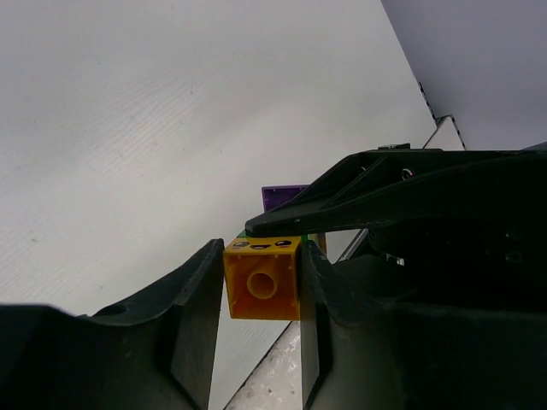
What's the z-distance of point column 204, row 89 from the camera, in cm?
36

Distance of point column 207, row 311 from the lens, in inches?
4

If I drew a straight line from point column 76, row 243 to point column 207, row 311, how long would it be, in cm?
24

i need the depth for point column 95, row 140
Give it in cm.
30

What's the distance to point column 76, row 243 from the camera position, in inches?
12

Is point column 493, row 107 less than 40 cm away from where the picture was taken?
no

